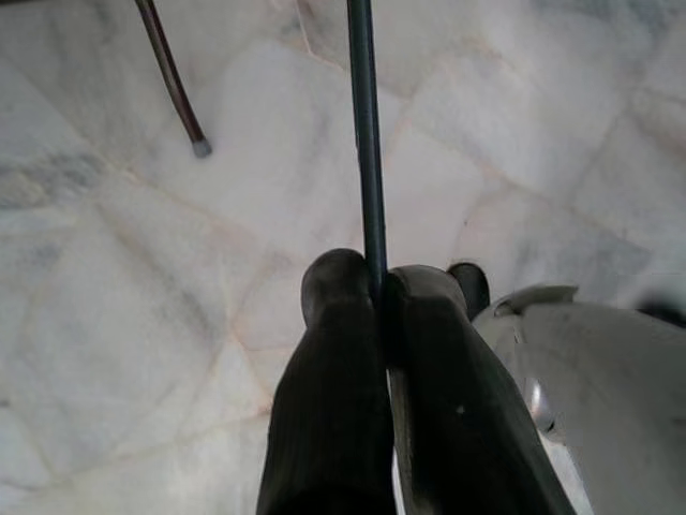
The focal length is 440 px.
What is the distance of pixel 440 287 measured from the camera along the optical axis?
0.082 meters

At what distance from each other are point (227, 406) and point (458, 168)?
1.608 feet

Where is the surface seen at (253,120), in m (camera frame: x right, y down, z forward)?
(-0.141, -0.207, 0.647)

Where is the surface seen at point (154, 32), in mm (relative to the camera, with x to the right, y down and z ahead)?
(-238, -279, 532)

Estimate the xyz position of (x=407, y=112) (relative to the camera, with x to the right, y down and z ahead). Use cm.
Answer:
(8.5, -21.2, 62.6)

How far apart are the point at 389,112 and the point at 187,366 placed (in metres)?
0.485

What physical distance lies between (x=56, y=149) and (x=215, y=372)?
1.424ft

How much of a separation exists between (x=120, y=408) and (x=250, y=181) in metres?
0.408

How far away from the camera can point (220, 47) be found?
0.648 meters

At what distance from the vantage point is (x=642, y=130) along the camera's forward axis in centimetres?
60.6

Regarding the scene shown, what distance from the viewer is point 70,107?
2.238ft

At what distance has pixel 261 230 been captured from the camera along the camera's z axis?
65.3 cm

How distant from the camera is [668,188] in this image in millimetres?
606

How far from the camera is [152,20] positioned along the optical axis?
0.528m

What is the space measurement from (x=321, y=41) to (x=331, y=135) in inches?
5.46

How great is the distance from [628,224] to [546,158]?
0.481 feet

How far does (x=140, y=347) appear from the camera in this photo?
67.4 cm

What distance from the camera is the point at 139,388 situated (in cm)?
67.8
